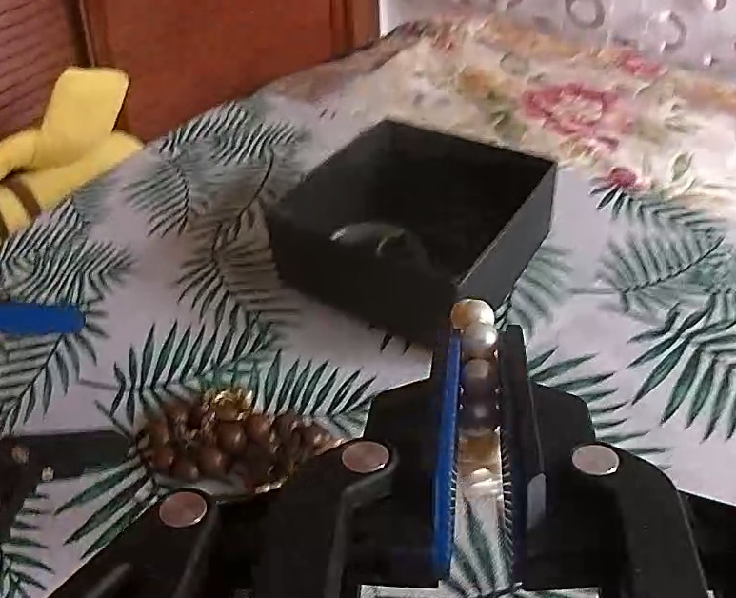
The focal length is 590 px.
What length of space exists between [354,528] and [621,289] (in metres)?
0.29

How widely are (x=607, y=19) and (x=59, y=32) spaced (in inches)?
71.81

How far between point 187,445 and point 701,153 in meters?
1.05

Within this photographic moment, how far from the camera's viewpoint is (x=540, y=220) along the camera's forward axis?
0.34 meters

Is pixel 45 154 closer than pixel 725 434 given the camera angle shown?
No

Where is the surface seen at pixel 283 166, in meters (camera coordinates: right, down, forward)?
(-0.071, -0.106, 0.469)

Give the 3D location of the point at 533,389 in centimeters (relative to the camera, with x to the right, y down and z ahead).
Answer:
(2.8, 1.7, 10.0)

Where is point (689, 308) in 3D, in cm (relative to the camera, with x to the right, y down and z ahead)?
(18.6, 1.1, 30.6)

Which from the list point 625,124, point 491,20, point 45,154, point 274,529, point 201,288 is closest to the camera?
point 274,529

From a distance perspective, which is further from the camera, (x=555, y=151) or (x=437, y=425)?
(x=555, y=151)

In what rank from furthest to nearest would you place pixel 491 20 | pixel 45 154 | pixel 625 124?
pixel 491 20 → pixel 625 124 → pixel 45 154

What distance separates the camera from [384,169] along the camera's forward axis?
401 millimetres

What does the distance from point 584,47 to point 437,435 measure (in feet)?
5.01

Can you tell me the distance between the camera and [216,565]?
0.07 meters

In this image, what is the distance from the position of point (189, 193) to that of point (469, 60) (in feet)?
3.39

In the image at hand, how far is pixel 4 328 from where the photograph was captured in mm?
269

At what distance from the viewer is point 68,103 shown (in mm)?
649

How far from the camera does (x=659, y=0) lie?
1.67 metres

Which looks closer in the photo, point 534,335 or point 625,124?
point 534,335

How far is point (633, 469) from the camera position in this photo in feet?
0.25

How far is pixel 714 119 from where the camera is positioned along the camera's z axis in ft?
3.45

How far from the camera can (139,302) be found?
362 millimetres

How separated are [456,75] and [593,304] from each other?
1.05 meters
